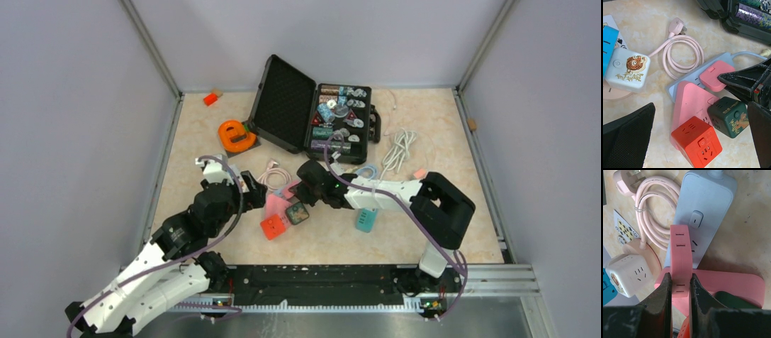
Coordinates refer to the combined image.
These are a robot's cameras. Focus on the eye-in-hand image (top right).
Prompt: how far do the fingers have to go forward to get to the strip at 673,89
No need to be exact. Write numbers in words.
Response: one hundred fifteen millimetres

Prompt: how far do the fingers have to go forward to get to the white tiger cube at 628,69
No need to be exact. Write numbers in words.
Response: eighty-seven millimetres

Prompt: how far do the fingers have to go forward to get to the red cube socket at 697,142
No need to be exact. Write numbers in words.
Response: seven millimetres

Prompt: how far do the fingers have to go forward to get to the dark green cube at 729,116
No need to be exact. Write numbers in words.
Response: fifty millimetres

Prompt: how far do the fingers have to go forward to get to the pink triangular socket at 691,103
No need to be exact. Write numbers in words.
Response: eighty-five millimetres

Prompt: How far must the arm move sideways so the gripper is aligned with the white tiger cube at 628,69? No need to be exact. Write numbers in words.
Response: left by one hundred twelve millimetres

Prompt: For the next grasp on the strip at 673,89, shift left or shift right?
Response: left

